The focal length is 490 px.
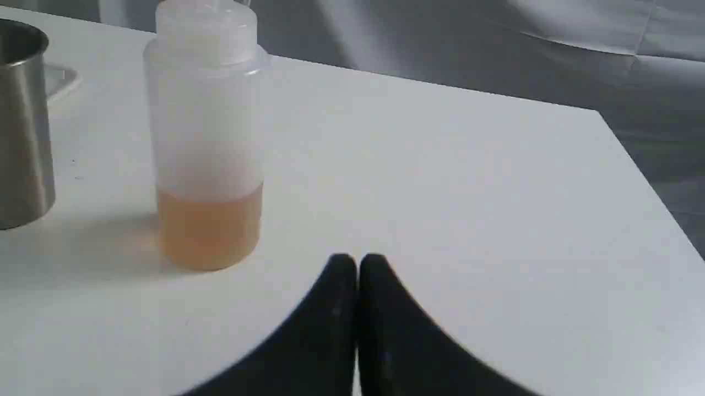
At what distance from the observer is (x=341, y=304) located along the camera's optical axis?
0.09m

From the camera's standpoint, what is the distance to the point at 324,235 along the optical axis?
398mm

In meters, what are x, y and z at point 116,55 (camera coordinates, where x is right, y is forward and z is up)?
(-0.283, 0.592, 0.157)

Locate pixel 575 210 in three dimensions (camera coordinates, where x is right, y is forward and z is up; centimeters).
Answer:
(22.3, 49.7, -2.4)

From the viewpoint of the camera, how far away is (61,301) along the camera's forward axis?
0.999 ft

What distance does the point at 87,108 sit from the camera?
48.4cm

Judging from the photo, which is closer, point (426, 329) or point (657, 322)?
point (426, 329)

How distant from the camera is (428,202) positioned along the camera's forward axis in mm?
463

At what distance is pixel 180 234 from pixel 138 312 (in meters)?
0.06

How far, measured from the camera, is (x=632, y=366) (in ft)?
1.13

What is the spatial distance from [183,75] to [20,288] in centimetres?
17.2

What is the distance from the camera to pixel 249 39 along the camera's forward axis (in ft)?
0.92

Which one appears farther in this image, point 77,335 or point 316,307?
point 77,335

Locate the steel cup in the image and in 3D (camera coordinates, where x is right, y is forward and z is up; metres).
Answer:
(21, 126), at (-0.210, 0.313, 0.038)

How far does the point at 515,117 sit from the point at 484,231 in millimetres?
280

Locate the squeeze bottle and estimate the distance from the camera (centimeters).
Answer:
[206, 153], 29.5 centimeters

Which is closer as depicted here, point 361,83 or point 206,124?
point 206,124

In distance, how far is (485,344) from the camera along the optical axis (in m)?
0.34

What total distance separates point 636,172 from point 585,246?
20.4cm
